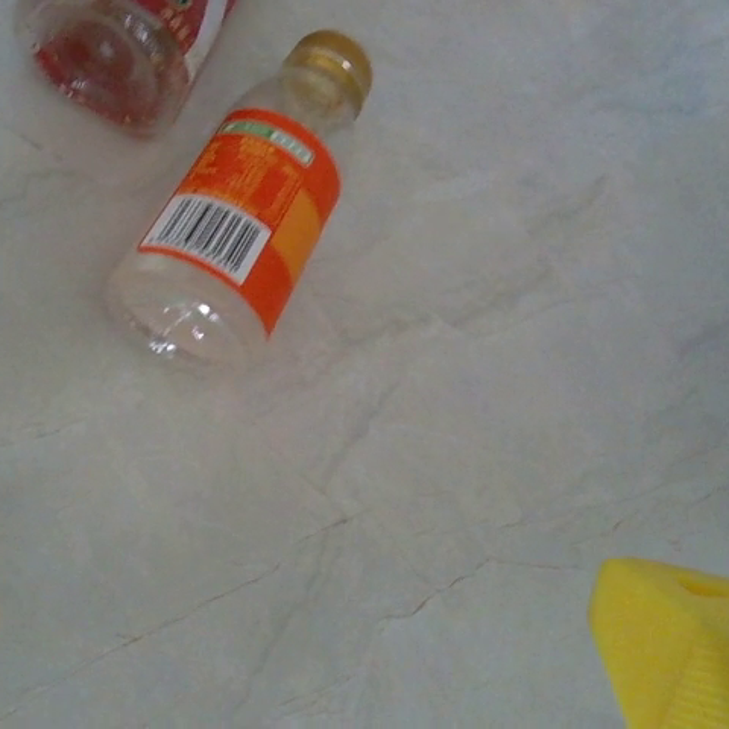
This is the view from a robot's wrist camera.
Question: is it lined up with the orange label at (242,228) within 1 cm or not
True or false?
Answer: false

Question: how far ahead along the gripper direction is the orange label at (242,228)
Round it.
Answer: 0.13 m

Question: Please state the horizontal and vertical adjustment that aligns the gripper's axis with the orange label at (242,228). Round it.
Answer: 0.01 m left; 0.03 m up

